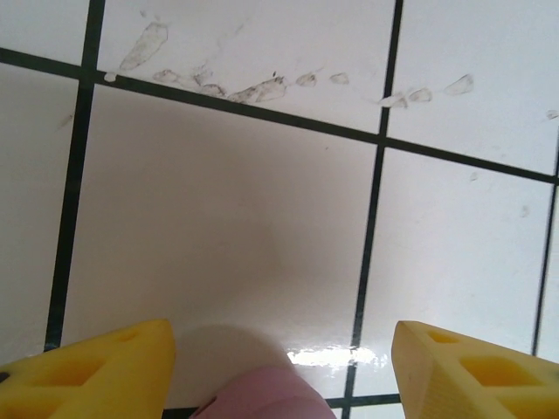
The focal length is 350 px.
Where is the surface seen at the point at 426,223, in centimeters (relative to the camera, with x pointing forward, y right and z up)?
(13.9, 6.0, -0.5)

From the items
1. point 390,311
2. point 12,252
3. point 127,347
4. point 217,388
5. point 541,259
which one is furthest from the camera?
point 541,259

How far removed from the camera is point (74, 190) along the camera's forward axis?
98 millimetres

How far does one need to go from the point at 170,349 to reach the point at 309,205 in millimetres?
64

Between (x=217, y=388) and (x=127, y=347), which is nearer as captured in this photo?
(x=127, y=347)

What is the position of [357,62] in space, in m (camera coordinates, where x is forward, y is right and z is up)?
(0.126, 0.029, 0.055)

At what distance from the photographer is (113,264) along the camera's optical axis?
10.2 centimetres

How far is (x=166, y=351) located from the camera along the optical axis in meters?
0.083

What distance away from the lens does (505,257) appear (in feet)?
0.506

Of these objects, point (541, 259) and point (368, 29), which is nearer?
point (368, 29)

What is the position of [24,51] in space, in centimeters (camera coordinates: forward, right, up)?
(9.3, -6.9, 4.3)

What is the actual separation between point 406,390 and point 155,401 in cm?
5.8

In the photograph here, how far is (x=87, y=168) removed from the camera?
0.325 feet

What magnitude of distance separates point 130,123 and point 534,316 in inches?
7.56

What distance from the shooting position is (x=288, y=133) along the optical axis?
118 millimetres

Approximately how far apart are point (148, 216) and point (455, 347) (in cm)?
8.7

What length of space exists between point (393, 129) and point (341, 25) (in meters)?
0.042

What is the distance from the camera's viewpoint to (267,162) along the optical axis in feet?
0.382

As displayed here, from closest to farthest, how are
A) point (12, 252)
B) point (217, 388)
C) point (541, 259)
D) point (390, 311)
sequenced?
1. point (12, 252)
2. point (217, 388)
3. point (390, 311)
4. point (541, 259)

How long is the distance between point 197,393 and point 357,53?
0.130m

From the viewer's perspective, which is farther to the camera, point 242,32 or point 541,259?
point 541,259

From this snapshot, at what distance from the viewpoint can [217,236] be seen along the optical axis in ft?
0.367

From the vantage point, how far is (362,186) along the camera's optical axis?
0.129 metres
